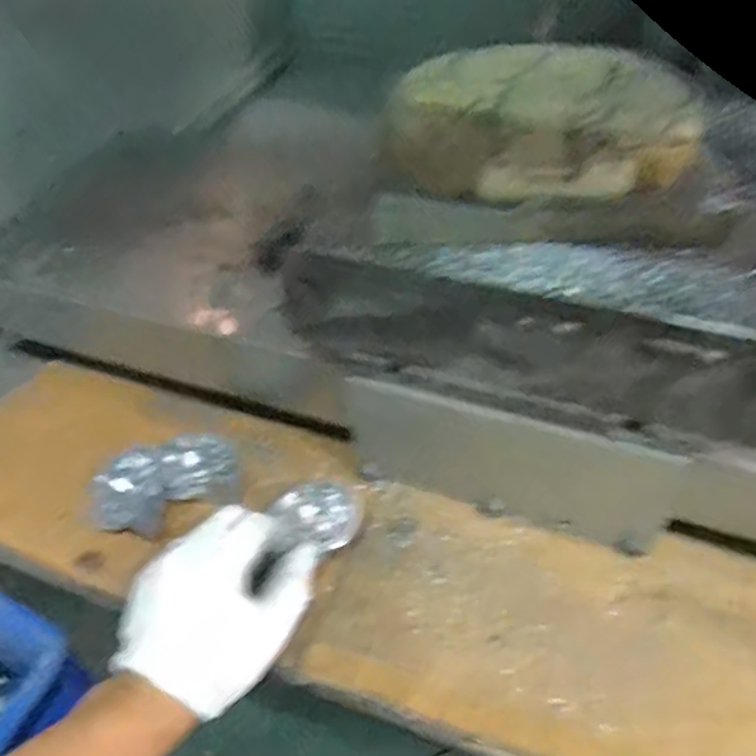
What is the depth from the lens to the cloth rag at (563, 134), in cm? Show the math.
Edges: (384, 124), (704, 124)
True size parallel to the image plane ~ 19.2 cm
Apparent size = 704 - 384 = 320 px
Focal length ~ 710 px
Depth = focal length * true size / apparent size = 710 * 19.2 / 320 = 42.6 cm
